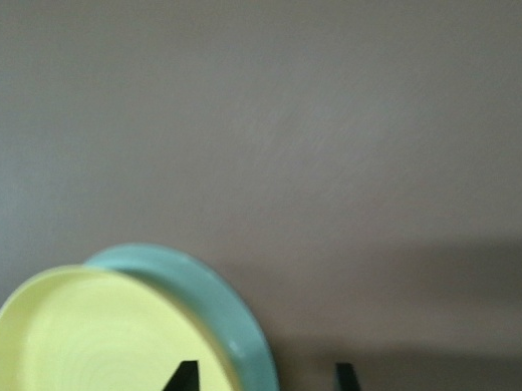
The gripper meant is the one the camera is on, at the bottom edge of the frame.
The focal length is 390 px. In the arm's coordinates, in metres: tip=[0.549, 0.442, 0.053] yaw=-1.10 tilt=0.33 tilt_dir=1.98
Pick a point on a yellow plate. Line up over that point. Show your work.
Yellow plate: pixel (87, 341)
Going straight down, the gripper lands at: (307, 339)
Error right in the image ≈ -0.149 m
Error up in the image ≈ -0.013 m
Image right, in the arm's axes = (cos(yaw), sin(yaw)) = (cos(-1.10), sin(-1.10)) = (0.454, -0.891)
Image up, in the arm's axes = (-sin(yaw), cos(yaw)) = (0.891, 0.454)
Move = error right × image right + error up × image up = -0.149 × (0.454, -0.891) + (-0.013) × (0.891, 0.454) = (-0.079, 0.127) m
Target = tip + move = (0.549, 0.442) + (-0.079, 0.127) = (0.470, 0.569) m
Distance to move = √((-0.079)² + 0.127²) = 0.150 m
Lined up before the move (within 0.02 m)? 0.150 ≥ 0.02, so no
